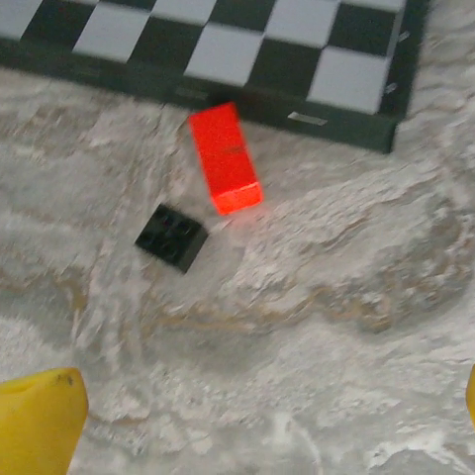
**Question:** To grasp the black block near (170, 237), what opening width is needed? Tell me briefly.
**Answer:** The width of the black block near (170, 237) is 3 cm.

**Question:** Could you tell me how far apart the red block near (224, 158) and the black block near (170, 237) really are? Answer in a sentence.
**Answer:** The distance of the red block near (224, 158) from the black block near (170, 237) is about 6 cm.

